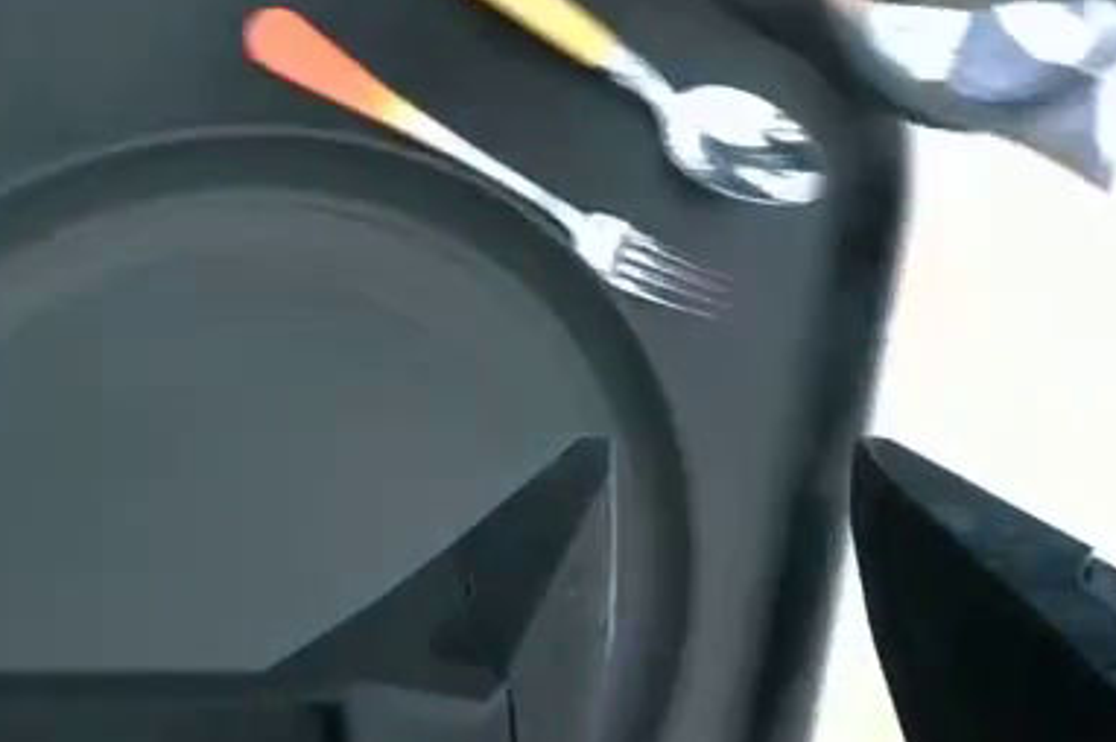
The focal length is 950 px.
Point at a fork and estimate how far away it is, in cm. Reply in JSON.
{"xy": [296, 54], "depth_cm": 26.8}
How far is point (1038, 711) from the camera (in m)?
0.063
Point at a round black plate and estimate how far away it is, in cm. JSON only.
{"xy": [185, 387], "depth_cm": 24.5}
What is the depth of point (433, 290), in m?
0.287
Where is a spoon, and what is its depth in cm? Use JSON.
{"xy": [737, 144], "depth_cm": 36.3}
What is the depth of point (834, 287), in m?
0.395
